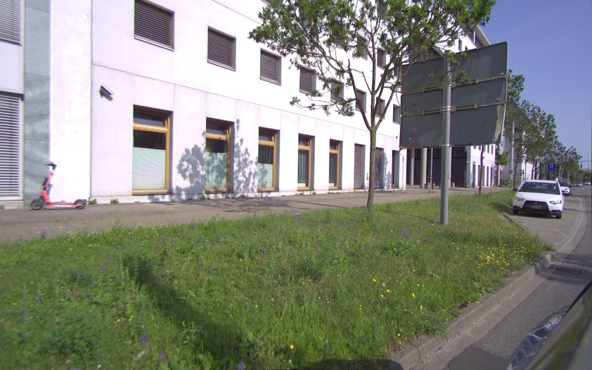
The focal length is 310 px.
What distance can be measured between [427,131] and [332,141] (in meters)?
10.2

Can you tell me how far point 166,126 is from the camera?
1128 cm

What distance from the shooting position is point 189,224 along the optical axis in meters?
5.88

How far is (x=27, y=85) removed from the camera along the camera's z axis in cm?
816

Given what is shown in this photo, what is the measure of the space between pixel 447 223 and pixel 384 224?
8.05ft

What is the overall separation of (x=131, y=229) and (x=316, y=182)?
503 inches

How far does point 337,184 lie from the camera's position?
62.7 ft

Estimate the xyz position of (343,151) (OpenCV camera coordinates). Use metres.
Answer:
(3.19, -1.77, 18.97)

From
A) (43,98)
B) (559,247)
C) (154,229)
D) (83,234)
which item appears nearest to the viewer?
(83,234)

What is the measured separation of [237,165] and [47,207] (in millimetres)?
6705

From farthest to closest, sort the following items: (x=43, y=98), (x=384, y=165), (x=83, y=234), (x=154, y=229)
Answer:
(x=384, y=165) → (x=43, y=98) → (x=154, y=229) → (x=83, y=234)

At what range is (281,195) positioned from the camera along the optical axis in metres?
14.5

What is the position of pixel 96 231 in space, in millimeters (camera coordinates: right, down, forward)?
(-2997, 736, 4680)

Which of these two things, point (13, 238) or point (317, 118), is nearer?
point (13, 238)

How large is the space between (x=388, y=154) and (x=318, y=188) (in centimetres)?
866

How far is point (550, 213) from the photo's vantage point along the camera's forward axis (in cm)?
1326

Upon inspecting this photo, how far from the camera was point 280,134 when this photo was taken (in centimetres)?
1502

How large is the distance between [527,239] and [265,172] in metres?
10.6

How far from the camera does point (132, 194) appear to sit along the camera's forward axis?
10.2 m

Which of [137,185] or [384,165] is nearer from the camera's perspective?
[137,185]

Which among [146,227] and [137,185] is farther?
[137,185]

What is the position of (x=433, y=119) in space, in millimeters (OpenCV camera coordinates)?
(4154, -1751, 8986)

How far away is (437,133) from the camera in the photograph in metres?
8.92
